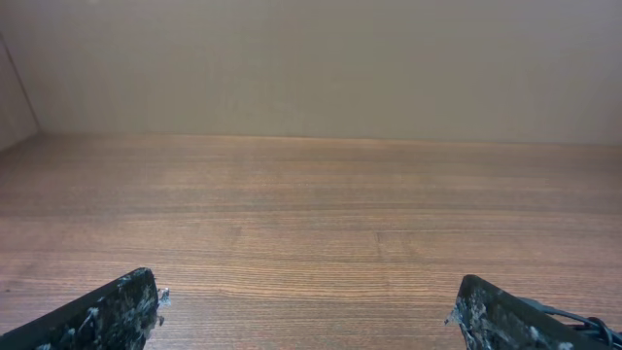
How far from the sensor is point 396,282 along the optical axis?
317 mm

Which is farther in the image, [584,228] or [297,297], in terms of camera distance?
[584,228]

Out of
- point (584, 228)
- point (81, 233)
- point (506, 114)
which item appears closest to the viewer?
point (81, 233)

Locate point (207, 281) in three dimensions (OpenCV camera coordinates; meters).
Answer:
(-0.103, 0.104, 0.311)

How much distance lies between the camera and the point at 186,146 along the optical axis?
57.7cm

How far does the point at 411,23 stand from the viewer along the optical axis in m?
0.52

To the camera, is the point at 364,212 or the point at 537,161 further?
the point at 537,161

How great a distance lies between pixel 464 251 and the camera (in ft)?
1.17

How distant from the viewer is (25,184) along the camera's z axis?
452mm

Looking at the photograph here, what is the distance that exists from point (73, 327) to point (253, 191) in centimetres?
39.3

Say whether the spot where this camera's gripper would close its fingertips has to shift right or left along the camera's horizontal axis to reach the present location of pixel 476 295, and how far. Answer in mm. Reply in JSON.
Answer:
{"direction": "right", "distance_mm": 46}

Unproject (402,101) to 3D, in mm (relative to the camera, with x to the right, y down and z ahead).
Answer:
(171, -139, 589)

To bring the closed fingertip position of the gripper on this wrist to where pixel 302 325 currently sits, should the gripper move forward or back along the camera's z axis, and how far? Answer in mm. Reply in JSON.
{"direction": "forward", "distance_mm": 178}

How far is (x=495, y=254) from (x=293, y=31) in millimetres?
447

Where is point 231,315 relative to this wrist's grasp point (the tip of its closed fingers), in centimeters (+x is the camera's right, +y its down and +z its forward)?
(-7.0, 9.1, 18.4)

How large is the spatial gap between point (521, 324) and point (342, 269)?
0.27 m

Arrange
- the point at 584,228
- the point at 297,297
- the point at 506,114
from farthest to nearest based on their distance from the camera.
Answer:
1. the point at 506,114
2. the point at 584,228
3. the point at 297,297

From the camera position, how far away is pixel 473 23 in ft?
1.71

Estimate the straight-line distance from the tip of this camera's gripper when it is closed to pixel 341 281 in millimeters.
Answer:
235

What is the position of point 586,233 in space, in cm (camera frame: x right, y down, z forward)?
(34.5, 7.2, 39.1)

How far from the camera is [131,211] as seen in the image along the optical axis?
405mm

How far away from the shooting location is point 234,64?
0.56 m

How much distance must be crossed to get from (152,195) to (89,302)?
1.336 feet

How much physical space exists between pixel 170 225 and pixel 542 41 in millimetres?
654

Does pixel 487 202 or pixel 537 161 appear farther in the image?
pixel 537 161

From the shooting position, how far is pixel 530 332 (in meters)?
0.07

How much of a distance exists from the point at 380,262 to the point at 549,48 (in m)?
0.50
